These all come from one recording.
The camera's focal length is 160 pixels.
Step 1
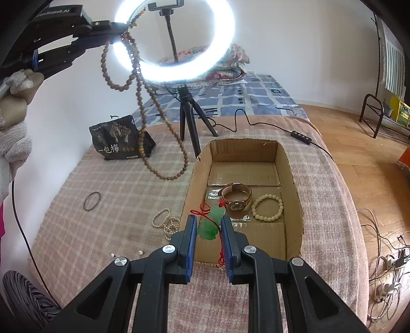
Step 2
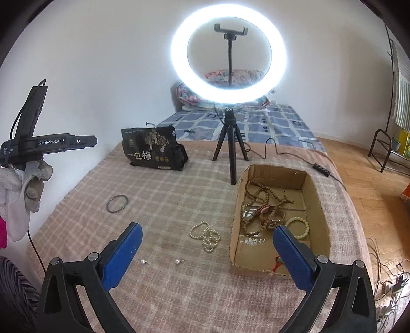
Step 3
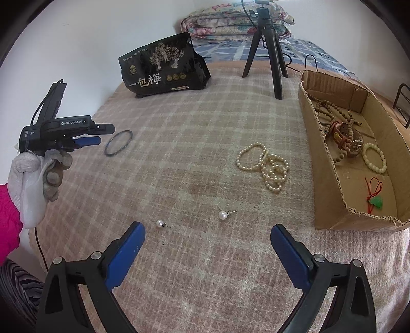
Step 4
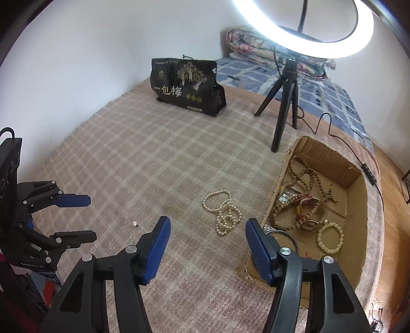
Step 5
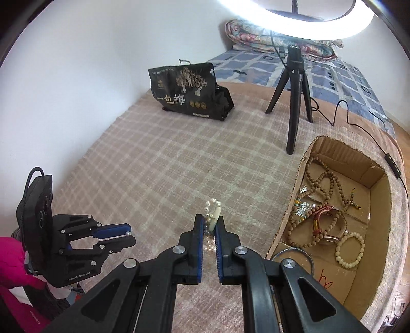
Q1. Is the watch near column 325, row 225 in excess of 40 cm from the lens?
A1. No

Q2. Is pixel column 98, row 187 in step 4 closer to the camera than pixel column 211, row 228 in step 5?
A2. No

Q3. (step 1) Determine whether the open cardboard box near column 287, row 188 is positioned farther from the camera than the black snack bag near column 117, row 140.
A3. No

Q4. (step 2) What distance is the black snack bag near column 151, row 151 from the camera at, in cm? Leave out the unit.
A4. 49.9

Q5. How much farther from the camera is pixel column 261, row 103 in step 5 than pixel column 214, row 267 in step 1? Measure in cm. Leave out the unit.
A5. 14.7

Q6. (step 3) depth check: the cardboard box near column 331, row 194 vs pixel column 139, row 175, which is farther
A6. pixel column 139, row 175

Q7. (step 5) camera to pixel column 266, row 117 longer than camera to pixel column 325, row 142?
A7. Yes

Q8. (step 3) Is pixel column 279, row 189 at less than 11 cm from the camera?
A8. No

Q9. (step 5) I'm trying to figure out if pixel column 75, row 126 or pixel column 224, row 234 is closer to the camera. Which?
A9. pixel column 224, row 234

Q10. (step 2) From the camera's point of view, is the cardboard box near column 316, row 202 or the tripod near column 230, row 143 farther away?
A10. tripod

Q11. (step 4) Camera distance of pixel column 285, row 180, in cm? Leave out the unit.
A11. 25.5

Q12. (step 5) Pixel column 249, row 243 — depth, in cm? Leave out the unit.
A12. 20.3

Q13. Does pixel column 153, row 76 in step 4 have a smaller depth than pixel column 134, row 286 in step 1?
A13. No

